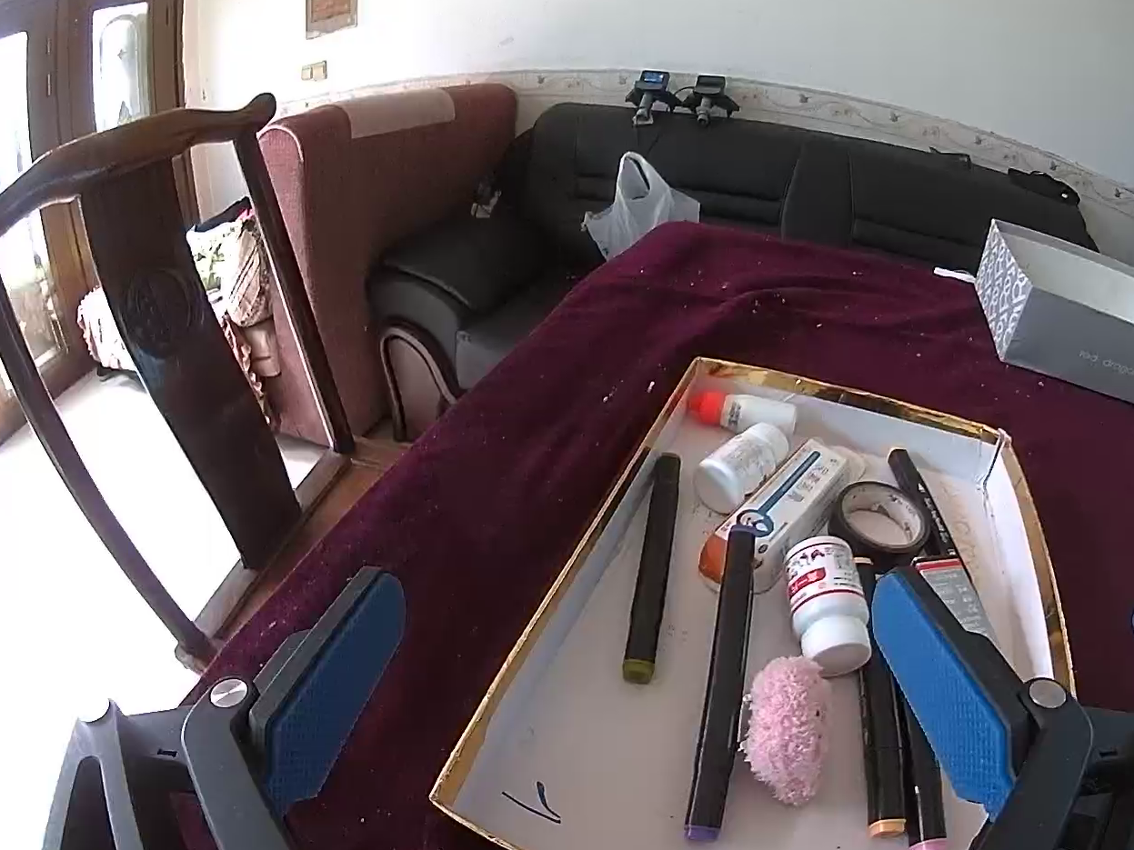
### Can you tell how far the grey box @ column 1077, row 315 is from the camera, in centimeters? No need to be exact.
42

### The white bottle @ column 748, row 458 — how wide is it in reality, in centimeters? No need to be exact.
3

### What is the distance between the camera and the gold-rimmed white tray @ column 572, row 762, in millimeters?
184

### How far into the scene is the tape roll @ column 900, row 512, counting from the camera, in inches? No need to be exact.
12

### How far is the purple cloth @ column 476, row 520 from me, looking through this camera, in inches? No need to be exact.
11

